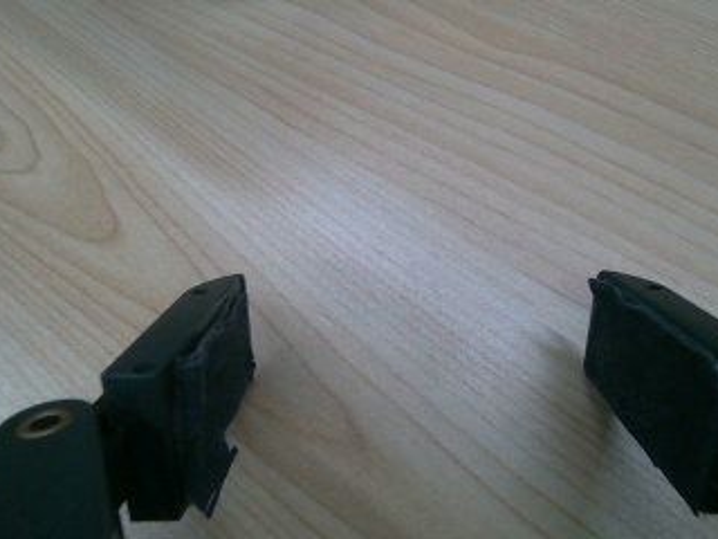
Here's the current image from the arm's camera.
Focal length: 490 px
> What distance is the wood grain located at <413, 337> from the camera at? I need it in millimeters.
107
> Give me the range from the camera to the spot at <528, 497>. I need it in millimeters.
90
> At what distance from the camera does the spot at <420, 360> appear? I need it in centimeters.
10.4
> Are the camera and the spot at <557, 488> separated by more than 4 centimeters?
yes
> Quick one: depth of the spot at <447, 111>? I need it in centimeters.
14.3
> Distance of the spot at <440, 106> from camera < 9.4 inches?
yes
